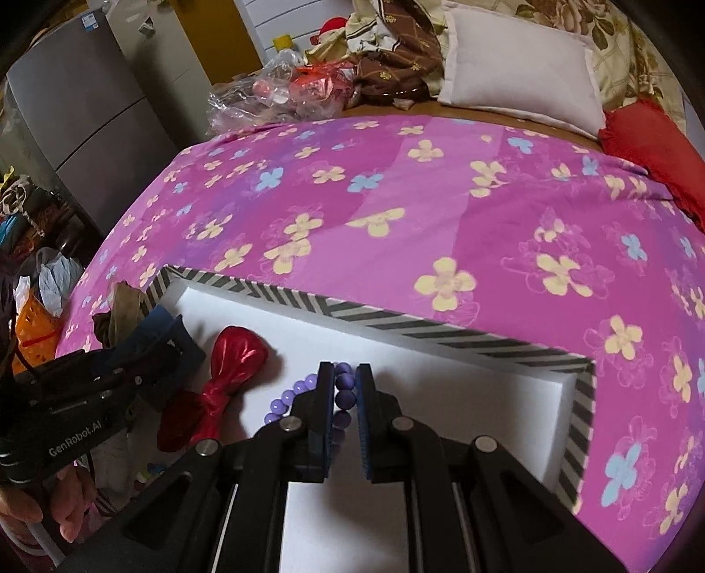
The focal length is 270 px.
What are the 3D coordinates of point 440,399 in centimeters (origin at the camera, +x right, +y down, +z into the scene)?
(5.4, 5.2, 13.1)

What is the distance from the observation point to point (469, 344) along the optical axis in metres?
0.121

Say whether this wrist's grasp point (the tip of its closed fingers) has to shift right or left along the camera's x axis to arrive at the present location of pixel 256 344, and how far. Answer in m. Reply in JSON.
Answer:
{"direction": "left", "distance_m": 0.055}

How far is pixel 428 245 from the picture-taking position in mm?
185

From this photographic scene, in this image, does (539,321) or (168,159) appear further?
(168,159)

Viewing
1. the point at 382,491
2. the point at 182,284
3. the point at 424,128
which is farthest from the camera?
the point at 424,128

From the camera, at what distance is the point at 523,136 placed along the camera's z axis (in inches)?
10.13

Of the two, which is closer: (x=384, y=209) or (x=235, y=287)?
(x=235, y=287)

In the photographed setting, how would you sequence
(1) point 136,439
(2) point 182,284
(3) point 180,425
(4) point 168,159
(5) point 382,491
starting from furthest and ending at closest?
(4) point 168,159 > (2) point 182,284 > (1) point 136,439 > (3) point 180,425 > (5) point 382,491

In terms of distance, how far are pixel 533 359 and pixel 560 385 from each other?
3.4 centimetres

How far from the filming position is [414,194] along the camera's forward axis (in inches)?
8.95

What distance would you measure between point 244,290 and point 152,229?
0.357 m

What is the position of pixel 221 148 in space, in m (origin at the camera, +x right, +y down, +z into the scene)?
(-0.277, -0.358, 0.512)

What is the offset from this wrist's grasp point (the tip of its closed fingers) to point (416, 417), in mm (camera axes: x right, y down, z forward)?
(39, 25, 0)

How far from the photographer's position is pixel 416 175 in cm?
24.9

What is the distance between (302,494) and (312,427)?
8.2cm

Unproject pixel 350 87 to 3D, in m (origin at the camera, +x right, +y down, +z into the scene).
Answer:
(0.027, -0.532, 0.515)

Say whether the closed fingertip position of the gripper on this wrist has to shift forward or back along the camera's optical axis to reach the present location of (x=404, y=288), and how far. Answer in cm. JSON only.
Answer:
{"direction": "forward", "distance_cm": 4.9}

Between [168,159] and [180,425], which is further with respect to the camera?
[168,159]

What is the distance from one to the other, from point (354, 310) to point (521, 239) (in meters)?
0.146

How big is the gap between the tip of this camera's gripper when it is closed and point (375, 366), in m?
0.029

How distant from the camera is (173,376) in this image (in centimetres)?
15.9

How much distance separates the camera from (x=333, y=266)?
0.201m

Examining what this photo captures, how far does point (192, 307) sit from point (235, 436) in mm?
131

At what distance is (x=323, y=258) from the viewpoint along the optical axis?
0.206 meters

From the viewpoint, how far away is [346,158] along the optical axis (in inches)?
12.26

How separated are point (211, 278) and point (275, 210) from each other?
126 mm
